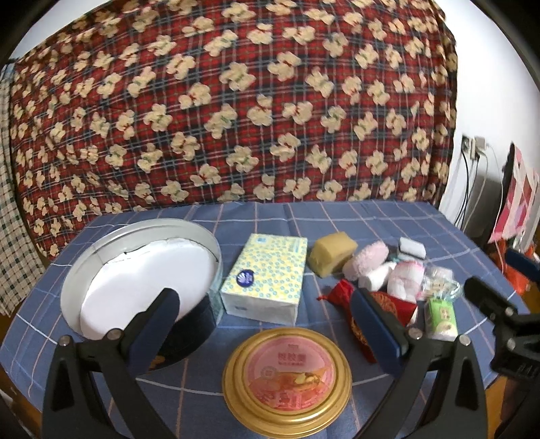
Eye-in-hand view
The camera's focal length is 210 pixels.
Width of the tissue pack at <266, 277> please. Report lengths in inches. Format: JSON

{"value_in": 4}

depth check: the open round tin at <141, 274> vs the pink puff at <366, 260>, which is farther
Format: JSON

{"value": "open round tin"}

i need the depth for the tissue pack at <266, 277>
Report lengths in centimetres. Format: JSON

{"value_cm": 24}

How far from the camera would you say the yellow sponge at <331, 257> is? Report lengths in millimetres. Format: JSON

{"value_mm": 282}

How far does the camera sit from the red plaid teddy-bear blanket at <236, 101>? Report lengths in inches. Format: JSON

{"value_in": 16}

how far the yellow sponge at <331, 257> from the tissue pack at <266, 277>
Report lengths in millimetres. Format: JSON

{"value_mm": 102}

